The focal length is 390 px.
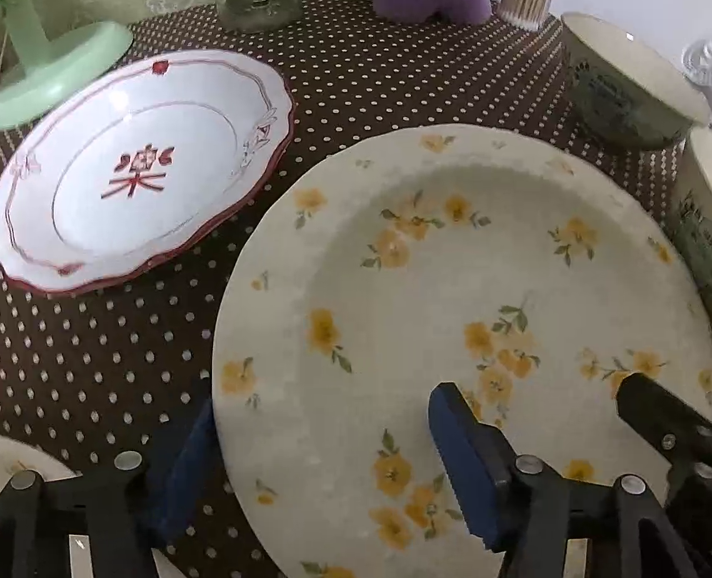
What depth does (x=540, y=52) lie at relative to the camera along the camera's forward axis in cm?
28.4

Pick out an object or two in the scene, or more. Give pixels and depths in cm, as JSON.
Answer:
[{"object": "large yellow-flowered plate", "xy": [447, 300], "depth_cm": 14.1}, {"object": "red character", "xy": [129, 184], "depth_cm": 16.9}, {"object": "brown polka-dot tablecloth", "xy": [87, 348], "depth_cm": 13.4}]

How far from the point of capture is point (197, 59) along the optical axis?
19.0 centimetres

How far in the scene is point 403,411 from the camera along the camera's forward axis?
12.0 centimetres

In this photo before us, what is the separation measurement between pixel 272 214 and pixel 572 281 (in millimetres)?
124

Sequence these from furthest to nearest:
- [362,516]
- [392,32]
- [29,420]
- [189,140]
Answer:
[392,32], [189,140], [29,420], [362,516]

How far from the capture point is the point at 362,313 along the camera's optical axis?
0.425 feet

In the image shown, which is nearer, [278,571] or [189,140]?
[278,571]

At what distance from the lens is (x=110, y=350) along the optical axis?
135mm

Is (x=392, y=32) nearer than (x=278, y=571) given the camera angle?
No

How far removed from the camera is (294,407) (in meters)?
0.10

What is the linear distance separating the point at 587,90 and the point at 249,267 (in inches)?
8.77

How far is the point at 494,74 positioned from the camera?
9.71 inches

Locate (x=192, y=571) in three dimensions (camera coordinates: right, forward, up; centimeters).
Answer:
(-5.5, 9.9, -10.0)

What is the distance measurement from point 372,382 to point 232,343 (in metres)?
0.05

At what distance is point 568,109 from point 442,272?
20.5 cm

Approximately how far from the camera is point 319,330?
115mm

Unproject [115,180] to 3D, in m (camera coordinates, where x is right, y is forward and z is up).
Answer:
(-0.128, 0.171, 0.059)
